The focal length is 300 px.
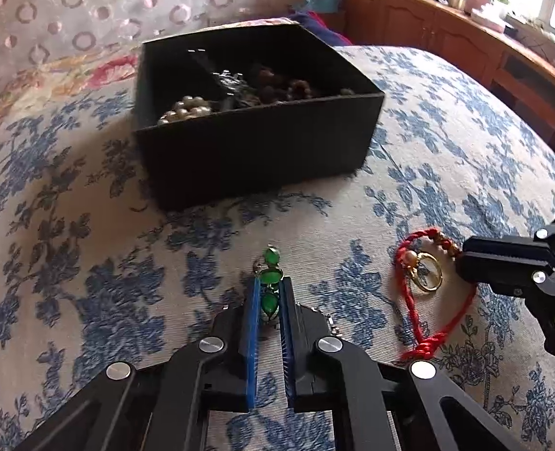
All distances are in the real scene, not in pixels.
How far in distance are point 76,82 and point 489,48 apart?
163.6cm

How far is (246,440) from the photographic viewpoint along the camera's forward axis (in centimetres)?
9.6

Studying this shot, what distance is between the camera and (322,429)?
0.328ft

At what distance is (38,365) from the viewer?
3.93 inches

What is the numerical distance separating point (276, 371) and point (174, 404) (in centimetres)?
6.5

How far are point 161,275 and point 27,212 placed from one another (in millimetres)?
120

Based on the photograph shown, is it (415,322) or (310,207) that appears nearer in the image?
(415,322)

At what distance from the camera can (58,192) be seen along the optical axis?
0.164 meters

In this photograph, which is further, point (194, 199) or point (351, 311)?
point (194, 199)

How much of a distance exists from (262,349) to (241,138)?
0.095 m

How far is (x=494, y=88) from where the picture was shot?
936 mm

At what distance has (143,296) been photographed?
0.130m

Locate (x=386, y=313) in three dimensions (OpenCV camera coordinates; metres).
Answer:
(0.051, 0.042, 0.132)

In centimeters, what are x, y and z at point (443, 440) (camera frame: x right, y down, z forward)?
(3.6, 4.6, 4.5)

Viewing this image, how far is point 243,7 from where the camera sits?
5.318ft

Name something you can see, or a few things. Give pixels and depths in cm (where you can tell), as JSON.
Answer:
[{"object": "bed", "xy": [416, 114], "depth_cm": 23.8}, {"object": "black box", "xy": [261, 152], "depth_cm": 14.7}, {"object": "green-stone pendant", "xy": [271, 284]}]

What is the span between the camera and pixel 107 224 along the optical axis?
15.2 cm

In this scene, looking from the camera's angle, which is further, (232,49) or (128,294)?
(232,49)
